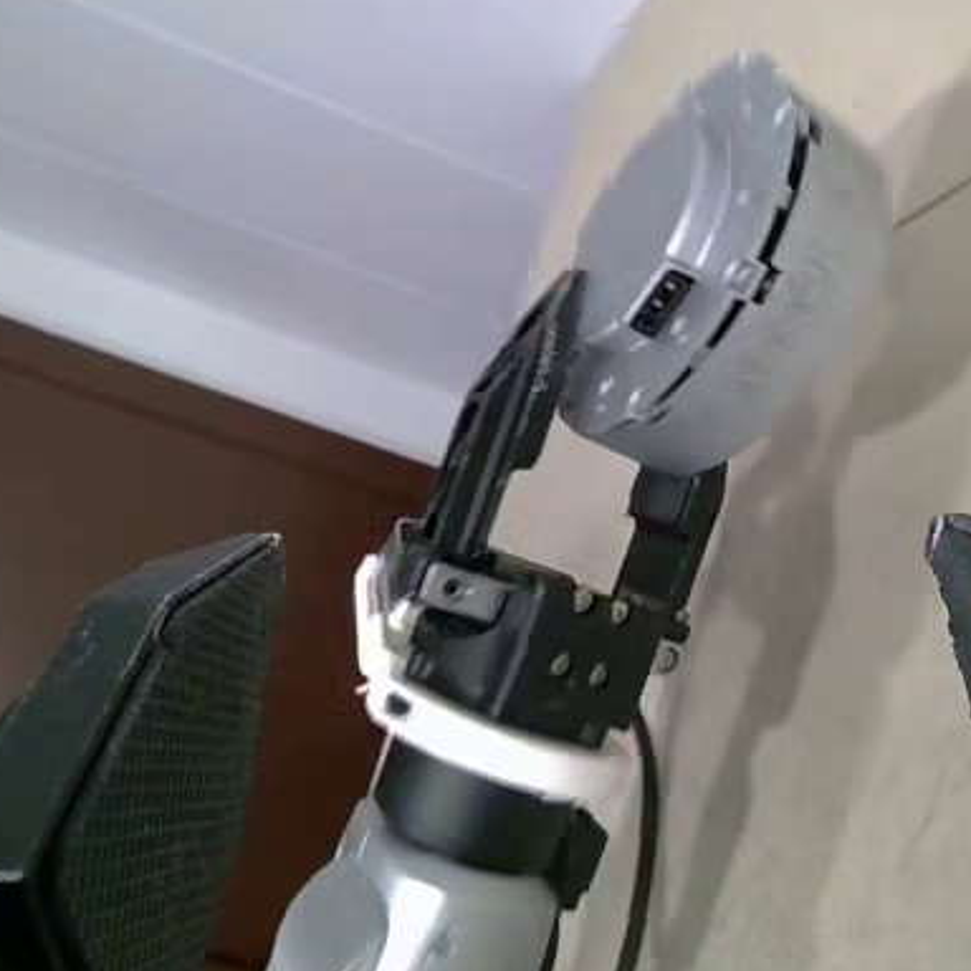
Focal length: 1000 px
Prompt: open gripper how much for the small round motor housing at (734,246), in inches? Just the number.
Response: 3

